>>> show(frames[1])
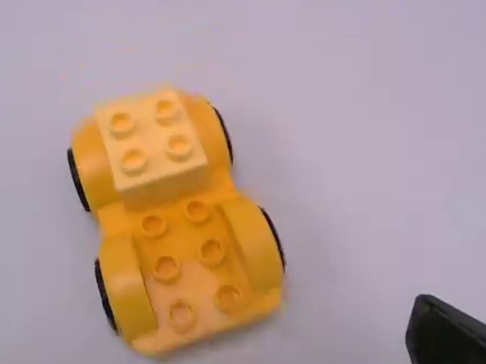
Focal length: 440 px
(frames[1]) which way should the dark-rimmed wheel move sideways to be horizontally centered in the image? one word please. right
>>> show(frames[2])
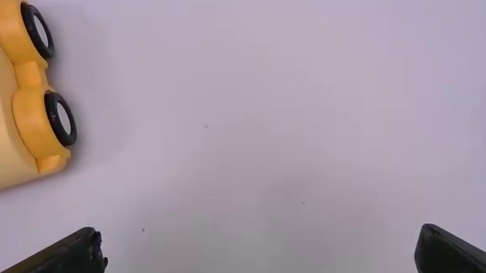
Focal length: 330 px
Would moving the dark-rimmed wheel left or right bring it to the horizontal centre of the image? right
